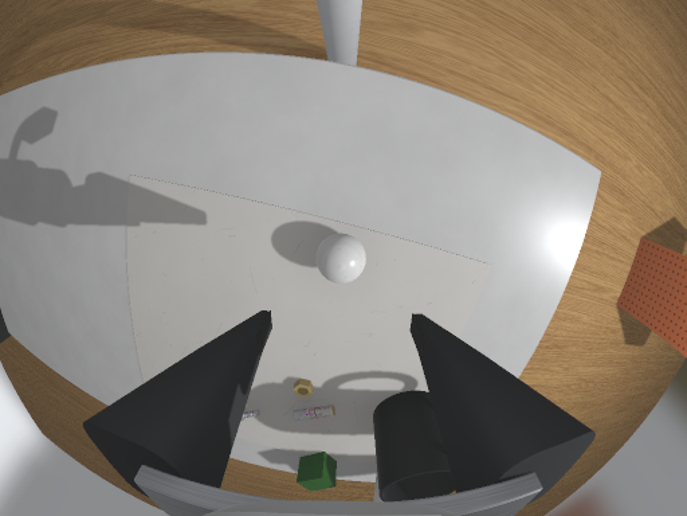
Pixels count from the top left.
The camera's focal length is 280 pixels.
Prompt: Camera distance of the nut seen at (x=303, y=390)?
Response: 29 centimeters.

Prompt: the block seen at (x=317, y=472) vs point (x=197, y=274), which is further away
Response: The block seen at (x=317, y=472).

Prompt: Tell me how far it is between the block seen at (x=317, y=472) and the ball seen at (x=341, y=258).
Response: 31 centimeters.

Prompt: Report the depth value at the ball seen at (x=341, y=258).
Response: 20 centimeters.

